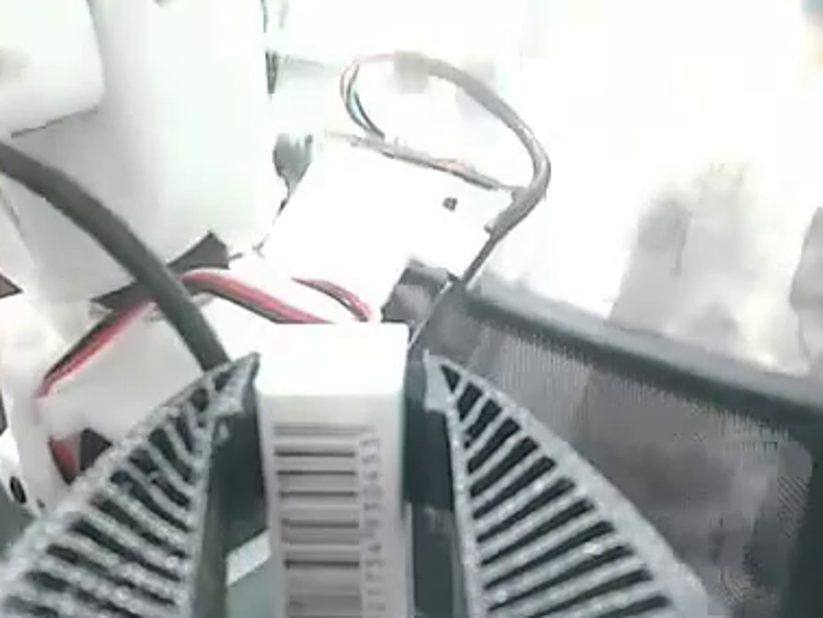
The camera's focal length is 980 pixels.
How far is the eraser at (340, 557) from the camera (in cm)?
13.4
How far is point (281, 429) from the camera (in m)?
0.126
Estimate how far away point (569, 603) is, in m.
0.092
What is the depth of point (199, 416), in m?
0.122
